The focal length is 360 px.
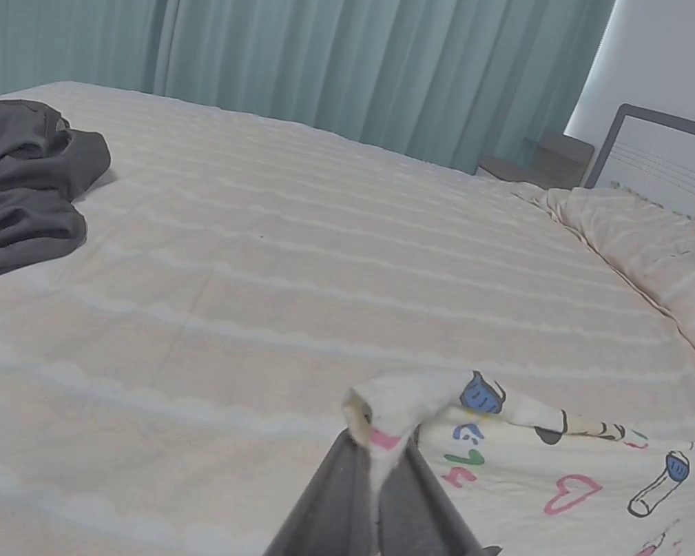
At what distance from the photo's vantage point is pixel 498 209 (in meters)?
0.816

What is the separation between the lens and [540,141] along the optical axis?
1420 millimetres

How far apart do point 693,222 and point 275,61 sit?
4.819 ft

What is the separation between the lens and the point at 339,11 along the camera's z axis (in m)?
1.096

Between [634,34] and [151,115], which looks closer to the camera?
[151,115]

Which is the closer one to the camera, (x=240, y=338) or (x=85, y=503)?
(x=85, y=503)

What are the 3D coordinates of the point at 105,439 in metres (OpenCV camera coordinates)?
(-0.134, 0.091, 0.169)

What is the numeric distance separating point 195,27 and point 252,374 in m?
1.392

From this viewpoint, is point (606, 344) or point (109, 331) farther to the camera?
point (606, 344)

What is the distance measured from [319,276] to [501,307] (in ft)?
0.723

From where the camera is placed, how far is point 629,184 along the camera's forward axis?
0.990 meters

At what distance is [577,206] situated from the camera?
33.06 inches

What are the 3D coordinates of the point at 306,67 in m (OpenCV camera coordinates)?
(-0.164, -0.789, 1.212)

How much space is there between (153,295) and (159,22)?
1361 mm

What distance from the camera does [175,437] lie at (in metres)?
0.186

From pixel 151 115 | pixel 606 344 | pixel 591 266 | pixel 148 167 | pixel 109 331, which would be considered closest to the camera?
pixel 109 331

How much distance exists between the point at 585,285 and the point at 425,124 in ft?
3.468

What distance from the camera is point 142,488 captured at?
0.155 m

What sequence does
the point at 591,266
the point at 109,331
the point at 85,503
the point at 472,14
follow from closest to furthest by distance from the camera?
the point at 85,503, the point at 109,331, the point at 591,266, the point at 472,14

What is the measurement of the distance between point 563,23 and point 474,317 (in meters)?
1.567

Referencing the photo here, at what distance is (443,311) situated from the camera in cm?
36.8

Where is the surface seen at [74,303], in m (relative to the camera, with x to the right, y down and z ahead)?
(-0.210, 0.023, 0.239)

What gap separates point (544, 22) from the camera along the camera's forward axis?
3.759 feet
